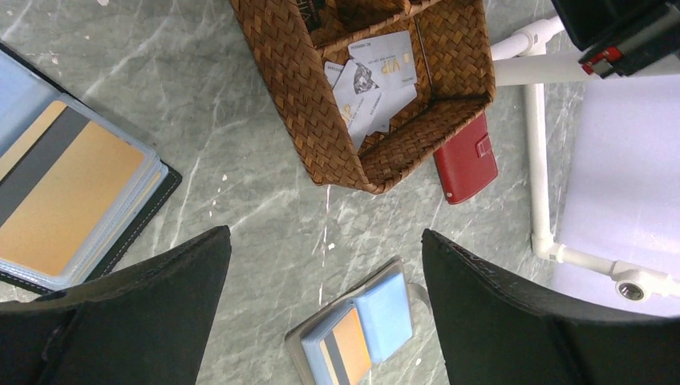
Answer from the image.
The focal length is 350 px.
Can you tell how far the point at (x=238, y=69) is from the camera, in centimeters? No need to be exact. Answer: The camera is 26 centimeters from the point at (x=238, y=69).
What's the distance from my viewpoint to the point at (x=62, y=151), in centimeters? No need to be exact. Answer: Estimated at 19 centimeters.
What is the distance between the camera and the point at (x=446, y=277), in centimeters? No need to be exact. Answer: The depth is 11 centimeters.
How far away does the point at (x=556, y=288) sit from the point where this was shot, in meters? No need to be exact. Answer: The depth is 0.77 meters.
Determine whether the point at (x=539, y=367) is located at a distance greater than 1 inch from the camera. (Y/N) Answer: Y
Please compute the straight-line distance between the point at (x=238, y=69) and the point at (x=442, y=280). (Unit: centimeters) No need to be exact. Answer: That's roughly 22 centimeters.
